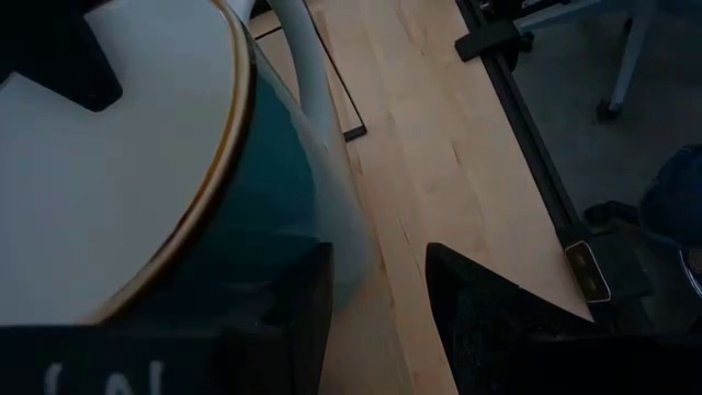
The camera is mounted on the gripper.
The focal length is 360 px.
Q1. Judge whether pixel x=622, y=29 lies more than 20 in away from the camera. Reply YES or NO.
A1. YES

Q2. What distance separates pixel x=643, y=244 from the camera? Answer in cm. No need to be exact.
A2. 98 cm

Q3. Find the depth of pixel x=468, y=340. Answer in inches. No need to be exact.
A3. 3 in

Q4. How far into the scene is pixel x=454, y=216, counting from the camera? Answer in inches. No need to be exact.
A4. 13 in

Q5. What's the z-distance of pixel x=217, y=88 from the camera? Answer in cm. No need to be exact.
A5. 9 cm

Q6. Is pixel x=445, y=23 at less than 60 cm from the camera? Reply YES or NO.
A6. YES

